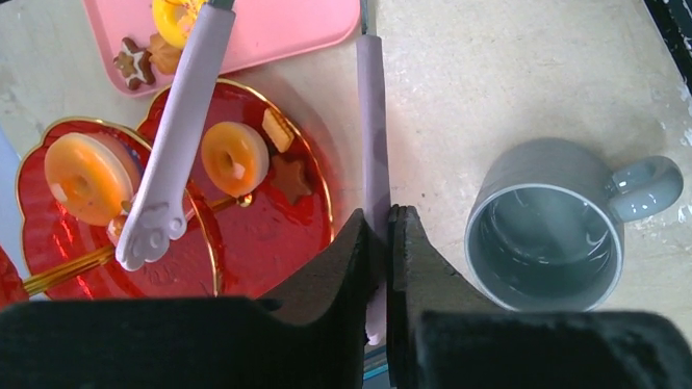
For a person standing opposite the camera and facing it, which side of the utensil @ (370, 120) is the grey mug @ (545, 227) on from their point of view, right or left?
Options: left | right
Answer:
left
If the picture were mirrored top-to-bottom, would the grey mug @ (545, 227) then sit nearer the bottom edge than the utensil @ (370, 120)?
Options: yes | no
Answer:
no
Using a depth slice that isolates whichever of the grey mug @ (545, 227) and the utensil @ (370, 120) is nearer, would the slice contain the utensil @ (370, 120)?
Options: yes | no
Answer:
yes
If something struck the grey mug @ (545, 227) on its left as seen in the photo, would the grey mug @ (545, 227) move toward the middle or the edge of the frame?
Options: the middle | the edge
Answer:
the edge
